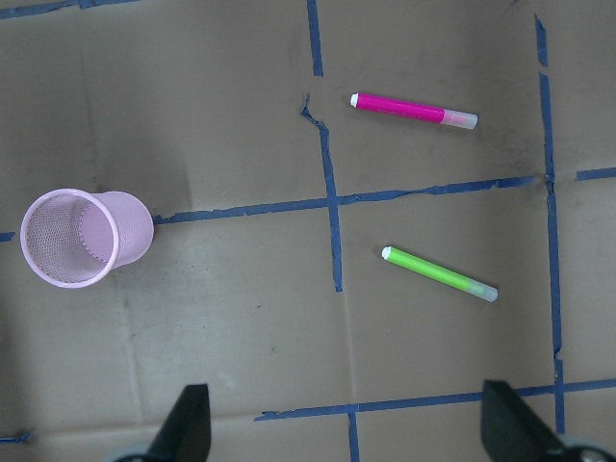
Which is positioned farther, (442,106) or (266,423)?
(266,423)

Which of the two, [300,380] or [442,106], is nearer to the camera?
[442,106]

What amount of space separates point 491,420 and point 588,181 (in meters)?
0.44

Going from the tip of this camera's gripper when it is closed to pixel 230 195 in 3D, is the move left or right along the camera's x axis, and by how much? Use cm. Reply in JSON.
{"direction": "left", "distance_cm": 10.2}

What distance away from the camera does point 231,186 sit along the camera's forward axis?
19.20 inches

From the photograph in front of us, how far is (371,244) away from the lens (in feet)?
1.61

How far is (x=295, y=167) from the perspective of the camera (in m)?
0.48

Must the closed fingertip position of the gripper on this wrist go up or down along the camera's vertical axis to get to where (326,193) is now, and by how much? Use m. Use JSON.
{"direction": "up", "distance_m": 0.097}

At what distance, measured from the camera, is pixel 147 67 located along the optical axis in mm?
476

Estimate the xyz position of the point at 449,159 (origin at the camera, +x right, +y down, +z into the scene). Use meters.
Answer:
(0.147, -0.074, 0.481)

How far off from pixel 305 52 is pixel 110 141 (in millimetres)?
232

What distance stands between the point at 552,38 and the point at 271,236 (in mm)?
366

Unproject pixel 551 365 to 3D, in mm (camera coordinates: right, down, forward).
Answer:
(270, 156, 503)

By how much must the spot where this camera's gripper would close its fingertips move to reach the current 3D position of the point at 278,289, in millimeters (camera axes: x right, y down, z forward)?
(-50, 9, 339)

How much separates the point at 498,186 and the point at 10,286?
55.6 cm

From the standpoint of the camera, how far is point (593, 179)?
18.95 inches

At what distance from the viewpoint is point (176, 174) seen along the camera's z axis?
0.49 m

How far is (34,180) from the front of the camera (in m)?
0.49

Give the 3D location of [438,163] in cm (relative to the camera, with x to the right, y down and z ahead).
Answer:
(13.5, -7.0, 48.2)

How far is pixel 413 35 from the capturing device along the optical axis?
46.9 centimetres

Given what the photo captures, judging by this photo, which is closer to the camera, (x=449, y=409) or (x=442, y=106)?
(x=442, y=106)

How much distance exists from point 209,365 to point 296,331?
10.8 cm

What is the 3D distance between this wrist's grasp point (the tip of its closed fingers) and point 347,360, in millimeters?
359

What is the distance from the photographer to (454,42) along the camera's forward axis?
1.539ft

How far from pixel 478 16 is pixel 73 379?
60.3cm
